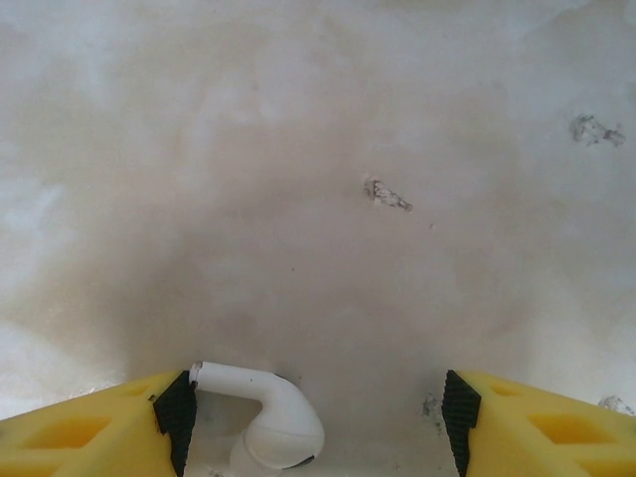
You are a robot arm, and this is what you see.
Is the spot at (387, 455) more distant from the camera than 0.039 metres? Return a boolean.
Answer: True
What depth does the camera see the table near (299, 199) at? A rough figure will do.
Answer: About 0.09 metres.
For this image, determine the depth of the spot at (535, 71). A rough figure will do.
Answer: About 0.09 metres.
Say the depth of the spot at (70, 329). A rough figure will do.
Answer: About 0.09 metres.
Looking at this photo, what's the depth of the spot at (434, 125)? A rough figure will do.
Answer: About 0.09 metres.
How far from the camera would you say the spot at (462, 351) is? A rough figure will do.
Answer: About 0.10 metres.
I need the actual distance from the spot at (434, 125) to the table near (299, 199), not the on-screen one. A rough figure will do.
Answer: About 0.04 metres.
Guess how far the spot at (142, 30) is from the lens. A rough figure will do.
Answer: About 0.09 metres.
